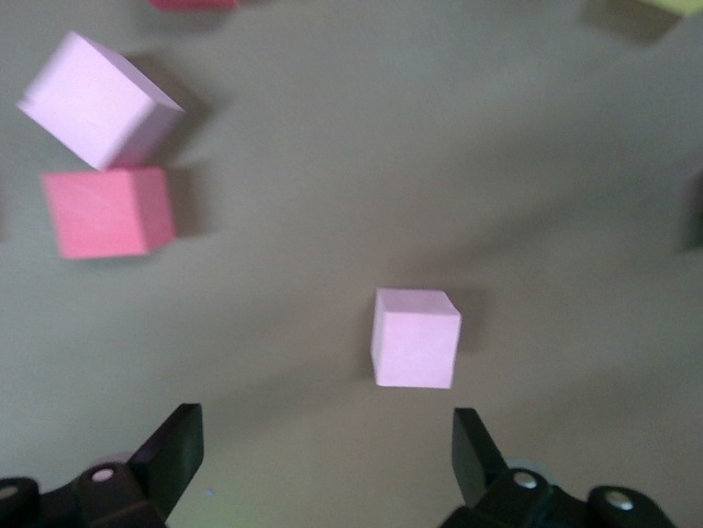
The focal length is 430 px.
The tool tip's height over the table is 22 cm.
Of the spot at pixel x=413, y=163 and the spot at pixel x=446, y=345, the spot at pixel x=446, y=345 is higher.
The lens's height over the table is 36 cm.
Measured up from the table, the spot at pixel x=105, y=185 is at 6 cm.
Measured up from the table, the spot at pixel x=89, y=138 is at 6 cm.
